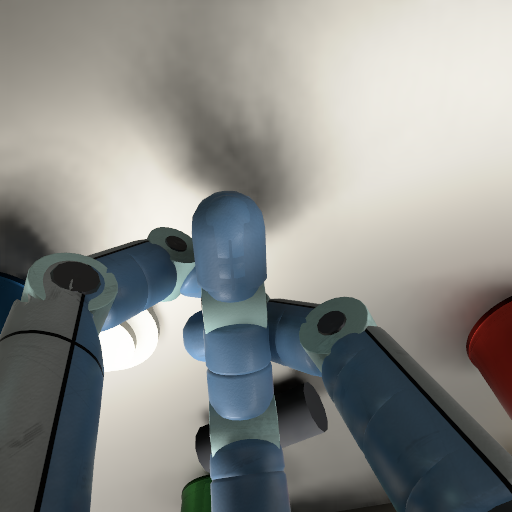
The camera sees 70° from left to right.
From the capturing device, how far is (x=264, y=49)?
0.369 ft

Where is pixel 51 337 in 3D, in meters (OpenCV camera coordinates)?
(-0.036, 0.014, 0.064)

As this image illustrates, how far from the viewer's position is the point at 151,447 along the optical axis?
234mm

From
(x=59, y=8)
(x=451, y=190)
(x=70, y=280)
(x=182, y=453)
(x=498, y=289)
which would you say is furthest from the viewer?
(x=182, y=453)

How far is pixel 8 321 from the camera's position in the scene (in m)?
0.07

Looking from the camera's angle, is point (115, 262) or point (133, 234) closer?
point (115, 262)

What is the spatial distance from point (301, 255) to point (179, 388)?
10.6 centimetres

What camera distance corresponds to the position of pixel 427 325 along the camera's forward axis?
18.1 cm

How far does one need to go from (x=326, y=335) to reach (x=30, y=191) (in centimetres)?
12.0

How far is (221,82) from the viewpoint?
0.385 feet

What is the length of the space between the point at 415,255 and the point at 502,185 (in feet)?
0.13

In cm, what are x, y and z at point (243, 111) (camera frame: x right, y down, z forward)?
(-0.4, -4.8, 12.2)

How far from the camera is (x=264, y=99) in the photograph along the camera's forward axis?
0.395 ft

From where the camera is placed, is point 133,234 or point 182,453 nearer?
point 133,234

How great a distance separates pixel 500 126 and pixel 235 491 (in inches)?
5.54

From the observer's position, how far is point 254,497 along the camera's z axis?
85mm

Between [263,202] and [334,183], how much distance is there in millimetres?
28

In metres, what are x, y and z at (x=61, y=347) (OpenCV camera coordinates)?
(-0.033, 0.016, 0.063)

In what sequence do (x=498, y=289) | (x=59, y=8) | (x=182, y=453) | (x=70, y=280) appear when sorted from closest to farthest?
(x=70, y=280), (x=59, y=8), (x=498, y=289), (x=182, y=453)

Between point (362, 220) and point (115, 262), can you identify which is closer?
point (115, 262)

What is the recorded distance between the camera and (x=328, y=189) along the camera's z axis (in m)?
0.14

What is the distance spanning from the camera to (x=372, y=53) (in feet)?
0.37

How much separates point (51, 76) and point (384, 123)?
0.11 metres
